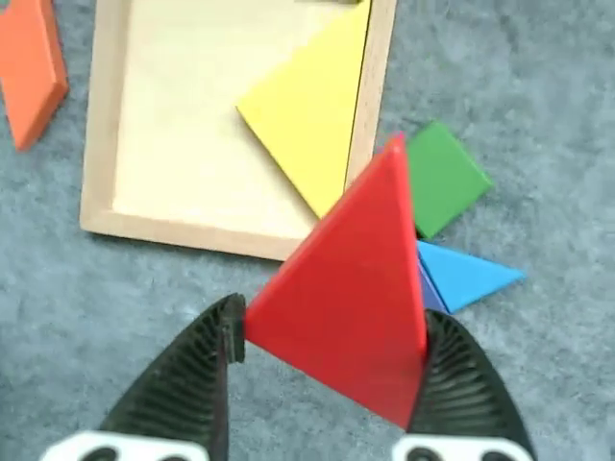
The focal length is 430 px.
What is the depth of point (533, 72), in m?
0.18
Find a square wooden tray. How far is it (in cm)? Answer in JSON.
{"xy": [97, 214], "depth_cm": 18.8}
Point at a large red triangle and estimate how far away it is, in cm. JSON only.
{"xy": [348, 279], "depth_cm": 10.2}
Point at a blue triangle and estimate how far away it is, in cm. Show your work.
Pixel: (463, 275)
Opposite edges: (455, 312), (472, 256)
Size in pixels = √((472 - 455)² + (312 - 256)²) = 59 px
Real size ≈ 2.4 cm
Distance from the camera = focal length × real size / size in pixels = 430 × 2.4 / 59 = 17.5 cm
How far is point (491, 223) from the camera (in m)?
0.18
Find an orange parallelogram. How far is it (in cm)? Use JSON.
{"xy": [31, 67], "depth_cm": 18.3}
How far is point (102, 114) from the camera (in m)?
0.19
